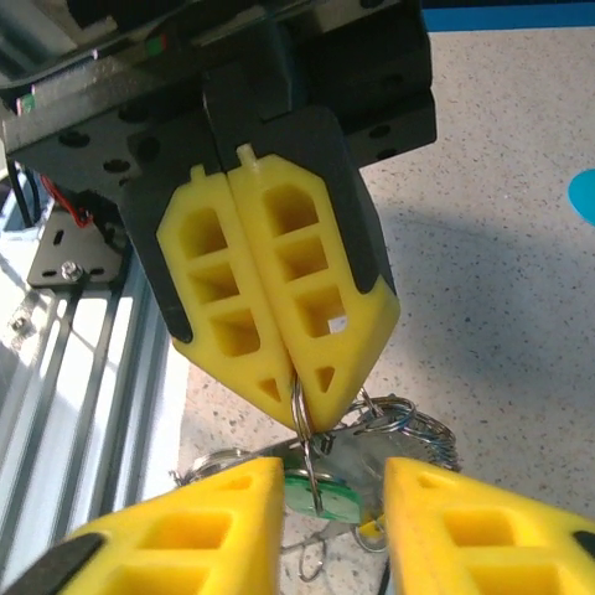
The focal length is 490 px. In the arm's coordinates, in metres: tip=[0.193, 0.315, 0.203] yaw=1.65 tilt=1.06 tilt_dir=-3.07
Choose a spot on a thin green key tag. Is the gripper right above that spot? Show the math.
Thin green key tag: at (340, 501)
Where the gripper would land: (331, 517)
Error right in the image ≈ 0.002 m
Error up in the image ≈ 0.004 m
Image right, in the arm's axes = (cos(yaw), sin(yaw)) = (cos(1.65), sin(1.65)) = (-0.079, 0.997)
Image up, in the arm's axes = (-sin(yaw), cos(yaw)) = (-0.997, -0.079)
Move = error right × image right + error up × image up = 0.002 × (-0.079, 0.997) + 0.004 × (-0.997, -0.079) = (-0.004, 0.002) m
New position = tip + move = (0.193, 0.315) + (-0.004, 0.002) = (0.189, 0.317) m
Length of the move = √((-0.004)² + 0.002²) = 0.004 m
Lined up (within 0.02 m)? 0.004 < 0.02, so yes
